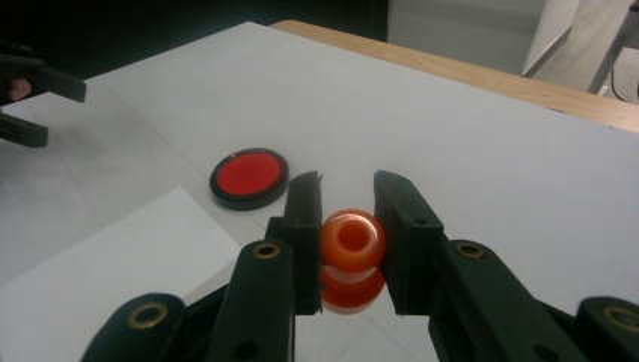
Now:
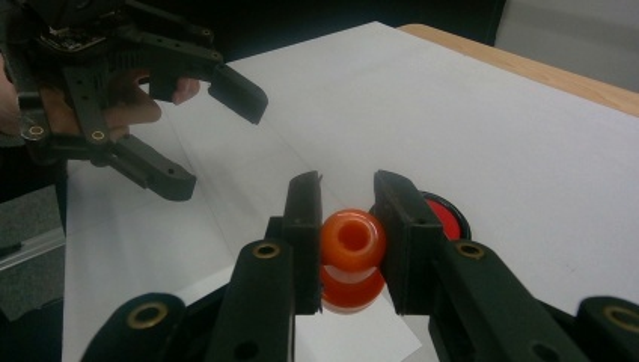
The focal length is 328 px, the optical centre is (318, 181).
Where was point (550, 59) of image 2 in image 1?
[434, 40]
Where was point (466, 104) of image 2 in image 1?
[311, 81]
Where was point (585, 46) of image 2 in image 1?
[457, 26]
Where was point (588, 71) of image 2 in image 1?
[464, 48]
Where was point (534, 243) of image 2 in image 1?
[338, 171]
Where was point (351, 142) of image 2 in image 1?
[213, 124]
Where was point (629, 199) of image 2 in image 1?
[410, 131]
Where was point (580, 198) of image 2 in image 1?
[378, 136]
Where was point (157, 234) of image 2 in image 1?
[33, 224]
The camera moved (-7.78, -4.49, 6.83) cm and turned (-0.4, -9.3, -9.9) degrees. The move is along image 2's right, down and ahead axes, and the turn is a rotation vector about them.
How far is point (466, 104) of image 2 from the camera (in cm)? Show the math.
In image 1: (311, 81)
Lens distortion: small
With the camera's turn undone = (311, 81) rotated by (0.4, 9.3, 9.9) degrees = (382, 82)
Shift in x = 382 - 466 = -84 px
Pixels from centre = 382 - 318 = 64 px
Depth = (focal length * move right - pixels from centre * move ahead) / shift = (328 * (-7.78) - 64 * 6.83) / (-84) = (-2551.84 - 437.12) / (-84) = -2988.96 / (-84) = 35.6 cm
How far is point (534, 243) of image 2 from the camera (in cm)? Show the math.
In image 1: (338, 171)
Lens distortion: small
With the camera's turn undone = (338, 171) rotated by (0.4, 9.3, 9.9) degrees = (394, 177)
Shift in x = 394 - 534 = -140 px
Pixels from centre = 394 - 318 = 76 px
Depth = (focal length * move right - pixels from centre * move ahead) / shift = (328 * (-7.78) - 76 * 6.83) / (-140) = (-2551.84 - 519.08) / (-140) = -3070.92 / (-140) = 21.9 cm
